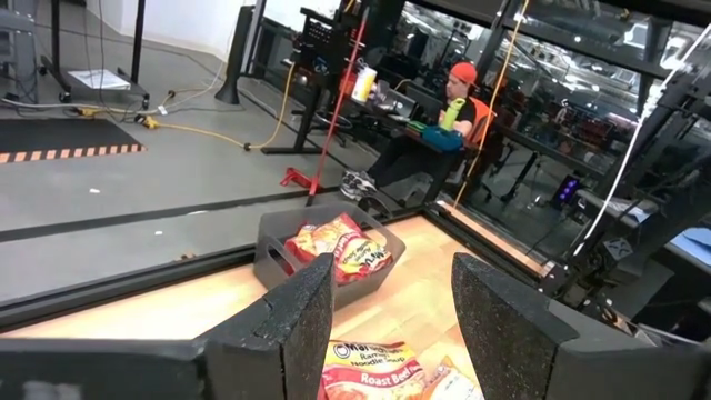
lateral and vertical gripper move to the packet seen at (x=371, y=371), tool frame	right: 0.1 inches, down: 9.5 inches
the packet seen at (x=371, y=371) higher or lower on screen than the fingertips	lower
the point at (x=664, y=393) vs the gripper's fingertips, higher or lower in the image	lower
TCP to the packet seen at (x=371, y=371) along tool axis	7.8 inches
